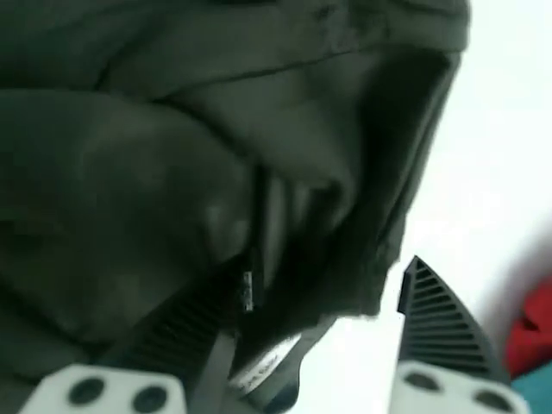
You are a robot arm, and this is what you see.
Depth comparison between pixel [502, 311] and pixel [487, 80]: which is farther?
=> Pixel [502, 311], by depth.
How far off is pixel [528, 309] from whoever took this picture? (in centimetres) No need to be exact.
=> Depth: 14 cm.
camera to pixel [478, 17] distance pls
(in centimetres) No need to be exact.
=> That's 11 cm.
What's the distance from my viewpoint to pixel [502, 317]? (in centimetres) No need to be exact.
=> Its depth is about 16 cm.
Measured from the camera, is pixel [489, 255] farther than pixel [229, 309]?
=> yep
